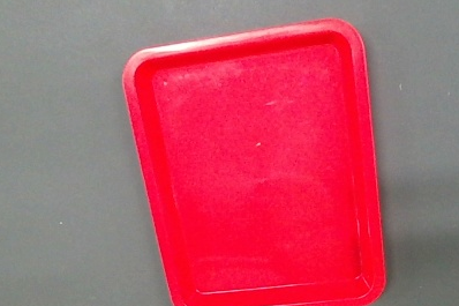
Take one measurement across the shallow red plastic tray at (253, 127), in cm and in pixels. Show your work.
Real size ≈ 26.6 cm
Edge pixels: (147, 191), (374, 158)
Size in pixels = √((374 - 147)² + (191 - 158)²) = 229 px
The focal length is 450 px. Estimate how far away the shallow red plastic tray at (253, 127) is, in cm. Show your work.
Distance = focal length · real size / size in pixels = 450 · 26.6 / 229 = 52.3 cm
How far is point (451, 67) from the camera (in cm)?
48.9
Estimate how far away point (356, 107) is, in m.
0.489
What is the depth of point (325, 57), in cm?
49.4
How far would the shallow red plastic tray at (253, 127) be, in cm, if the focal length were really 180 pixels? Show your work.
Distance = focal length · real size / size in pixels = 180 · 26.6 / 229 = 20.9 cm
